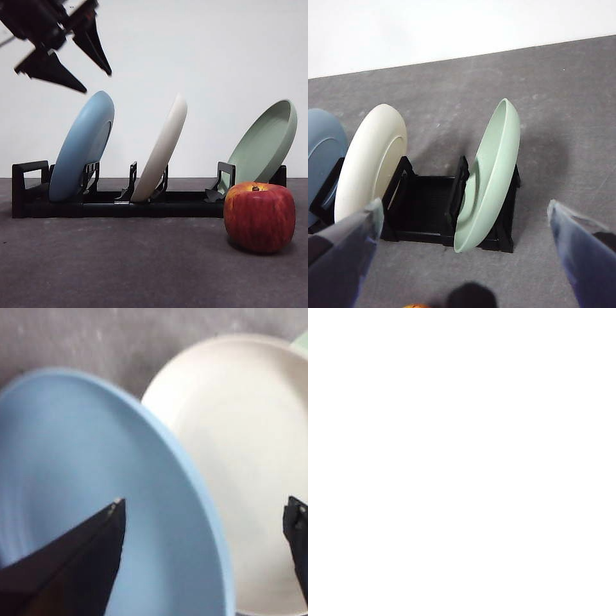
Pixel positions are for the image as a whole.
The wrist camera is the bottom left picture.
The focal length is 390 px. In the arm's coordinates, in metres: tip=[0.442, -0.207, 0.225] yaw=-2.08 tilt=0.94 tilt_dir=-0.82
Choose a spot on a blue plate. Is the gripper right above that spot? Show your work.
Blue plate: at (73, 475)
Where the gripper would land: (140, 561)
Offset right in the picture ≈ -0.040 m
Offset up in the picture ≈ 0.050 m
Picture right, in the arm's axes = (cos(yaw), sin(yaw)) = (cos(-2.08), sin(-2.08)) = (-0.487, -0.873)
Picture up, in the arm's axes = (-sin(yaw), cos(yaw)) = (0.873, -0.487)
Move = offset right · picture right + offset up · picture up = -0.040 · (-0.487, -0.873) + 0.050 · (0.873, -0.487) = (0.063, 0.011) m
New position = tip + move = (0.442, -0.207) + (0.063, 0.011) = (0.505, -0.196) m
Distance to move = √(0.063² + 0.011²) = 0.064 m
Lined up (within 0.02 m)? 0.064 ≥ 0.02, so no
